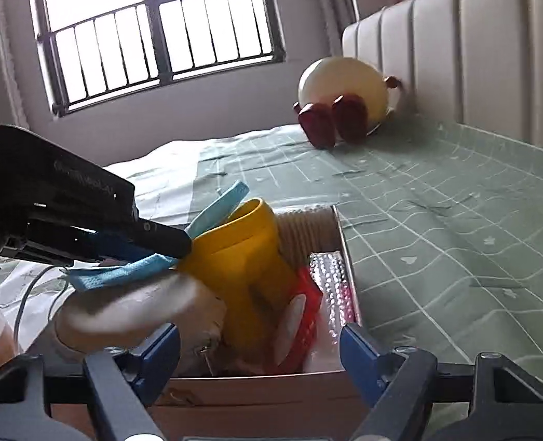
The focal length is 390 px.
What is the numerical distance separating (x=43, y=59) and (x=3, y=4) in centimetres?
48.9

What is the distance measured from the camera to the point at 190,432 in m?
0.165

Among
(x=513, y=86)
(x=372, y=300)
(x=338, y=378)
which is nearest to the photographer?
(x=338, y=378)

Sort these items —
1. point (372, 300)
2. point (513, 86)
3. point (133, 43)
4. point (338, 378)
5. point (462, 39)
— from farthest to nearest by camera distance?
point (133, 43) → point (462, 39) → point (513, 86) → point (372, 300) → point (338, 378)

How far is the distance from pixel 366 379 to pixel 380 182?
0.475 m

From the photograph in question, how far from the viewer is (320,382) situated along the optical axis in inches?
5.81

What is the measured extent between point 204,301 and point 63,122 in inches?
86.51

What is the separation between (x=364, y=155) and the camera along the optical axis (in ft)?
2.293

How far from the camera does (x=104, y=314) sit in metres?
0.184

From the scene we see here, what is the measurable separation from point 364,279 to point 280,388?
0.606ft

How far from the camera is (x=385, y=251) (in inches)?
14.02

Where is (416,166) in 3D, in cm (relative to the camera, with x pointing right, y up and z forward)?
(23.3, 8.8, 58.9)

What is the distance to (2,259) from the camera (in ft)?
1.835

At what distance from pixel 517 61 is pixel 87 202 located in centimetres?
56.7

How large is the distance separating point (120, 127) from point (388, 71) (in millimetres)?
1608

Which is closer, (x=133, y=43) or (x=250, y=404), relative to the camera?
(x=250, y=404)

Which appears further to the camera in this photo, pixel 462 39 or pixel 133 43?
pixel 133 43

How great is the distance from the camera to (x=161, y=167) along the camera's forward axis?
96.9 centimetres

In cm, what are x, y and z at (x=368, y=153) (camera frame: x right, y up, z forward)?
(18.4, 12.7, 71.4)

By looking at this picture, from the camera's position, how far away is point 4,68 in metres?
1.697

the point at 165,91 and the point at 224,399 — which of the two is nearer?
the point at 224,399

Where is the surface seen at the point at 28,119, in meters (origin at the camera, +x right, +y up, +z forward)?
(-1.419, 0.615, 1.905)

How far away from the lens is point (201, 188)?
0.699m
